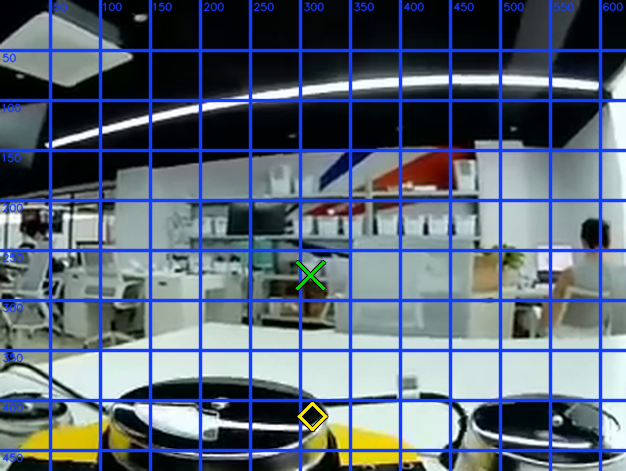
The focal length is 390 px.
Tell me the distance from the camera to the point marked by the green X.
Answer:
16.3 ft
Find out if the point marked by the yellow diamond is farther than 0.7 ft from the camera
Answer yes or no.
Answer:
no
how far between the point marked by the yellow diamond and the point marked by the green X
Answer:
16.1 ft
